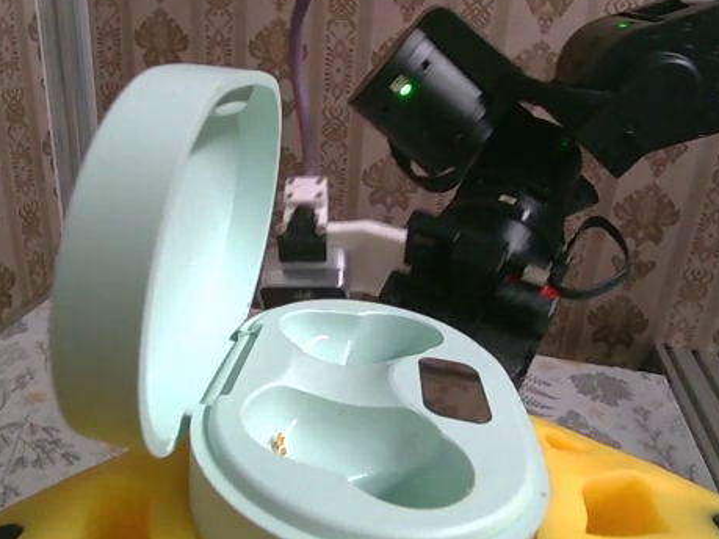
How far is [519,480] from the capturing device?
0.068 m

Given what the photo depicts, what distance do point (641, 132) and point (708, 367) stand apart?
0.519 meters

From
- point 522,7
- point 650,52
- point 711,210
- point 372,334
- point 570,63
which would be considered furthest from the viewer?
point 711,210

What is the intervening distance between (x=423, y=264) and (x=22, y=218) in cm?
62.5

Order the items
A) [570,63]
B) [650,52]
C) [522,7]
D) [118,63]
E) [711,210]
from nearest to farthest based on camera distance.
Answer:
[650,52] < [570,63] < [522,7] < [711,210] < [118,63]

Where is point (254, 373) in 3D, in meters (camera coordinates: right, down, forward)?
(-0.014, 0.014, 0.081)

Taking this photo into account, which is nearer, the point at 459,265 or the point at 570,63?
the point at 459,265

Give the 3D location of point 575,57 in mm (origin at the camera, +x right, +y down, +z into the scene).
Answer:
(108, -106, 299)

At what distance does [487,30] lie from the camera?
618 mm

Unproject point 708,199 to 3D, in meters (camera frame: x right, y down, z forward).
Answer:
(0.371, -0.074, 0.643)

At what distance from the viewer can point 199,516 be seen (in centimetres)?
6.8

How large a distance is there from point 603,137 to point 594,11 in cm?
39.4

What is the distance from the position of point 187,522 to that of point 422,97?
24.7cm

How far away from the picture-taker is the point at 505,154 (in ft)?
0.994

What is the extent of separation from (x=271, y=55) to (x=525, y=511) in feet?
2.192

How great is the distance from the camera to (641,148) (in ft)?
0.900

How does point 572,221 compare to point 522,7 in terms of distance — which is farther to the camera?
point 572,221

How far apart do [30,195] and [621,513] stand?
0.773 meters

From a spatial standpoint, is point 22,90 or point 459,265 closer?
point 459,265

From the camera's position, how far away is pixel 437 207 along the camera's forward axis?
2.312 ft

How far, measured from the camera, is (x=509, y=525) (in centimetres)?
6.5

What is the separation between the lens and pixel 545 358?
0.681 metres

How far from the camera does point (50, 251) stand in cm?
76.6
